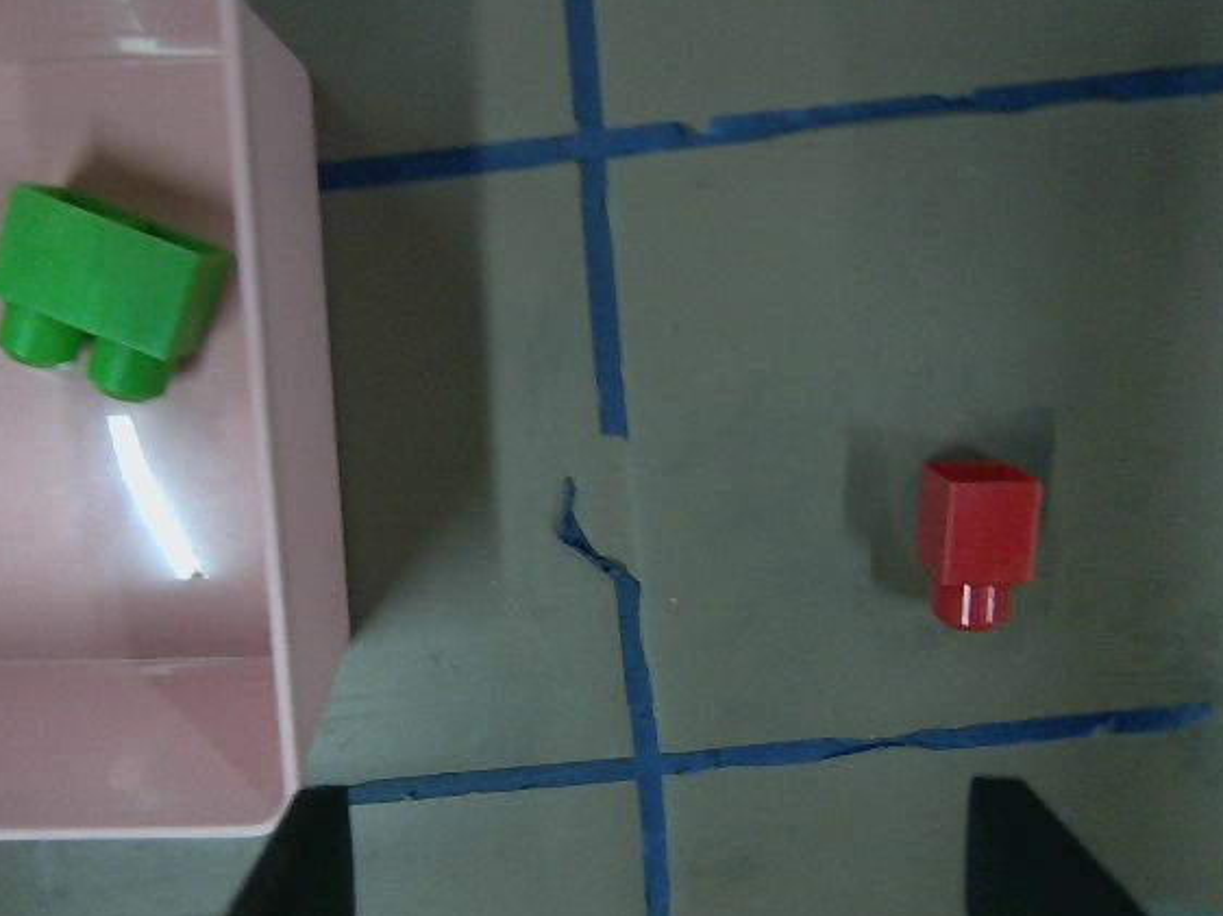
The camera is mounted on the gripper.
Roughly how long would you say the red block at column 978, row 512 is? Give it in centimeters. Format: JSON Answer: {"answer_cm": 5.9}
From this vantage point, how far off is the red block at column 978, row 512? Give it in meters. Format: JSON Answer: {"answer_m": 0.335}
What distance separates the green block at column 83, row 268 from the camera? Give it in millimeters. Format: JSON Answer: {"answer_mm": 312}
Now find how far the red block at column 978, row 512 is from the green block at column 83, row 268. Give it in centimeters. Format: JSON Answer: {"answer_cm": 29.6}
